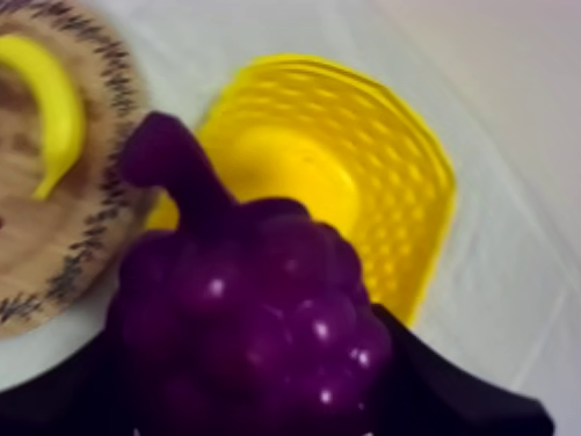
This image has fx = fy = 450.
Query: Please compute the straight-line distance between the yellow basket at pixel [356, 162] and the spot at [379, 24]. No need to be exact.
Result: roughly 0.17 meters
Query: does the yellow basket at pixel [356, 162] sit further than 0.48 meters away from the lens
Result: no
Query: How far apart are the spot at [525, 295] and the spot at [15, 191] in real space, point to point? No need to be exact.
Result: roughly 0.51 meters
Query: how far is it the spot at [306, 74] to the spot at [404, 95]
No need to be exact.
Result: roughly 0.17 meters
